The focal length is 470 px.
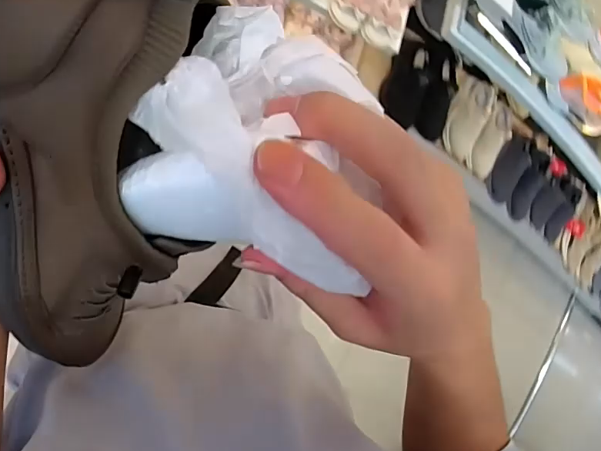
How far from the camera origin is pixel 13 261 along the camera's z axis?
21.5cm

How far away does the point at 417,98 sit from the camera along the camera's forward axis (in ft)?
3.93

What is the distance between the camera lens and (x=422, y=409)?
298mm

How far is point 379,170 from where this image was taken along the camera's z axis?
0.509ft

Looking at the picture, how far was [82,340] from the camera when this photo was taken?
26.4cm

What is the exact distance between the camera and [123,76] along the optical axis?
0.14 meters

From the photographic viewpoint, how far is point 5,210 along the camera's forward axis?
0.20 metres

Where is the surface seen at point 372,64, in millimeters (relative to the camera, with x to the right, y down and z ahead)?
(218, -419, 1197)

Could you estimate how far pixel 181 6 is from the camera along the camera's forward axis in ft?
0.47

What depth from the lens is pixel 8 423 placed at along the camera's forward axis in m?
0.32

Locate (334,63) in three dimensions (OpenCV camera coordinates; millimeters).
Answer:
(16, -57, 163)
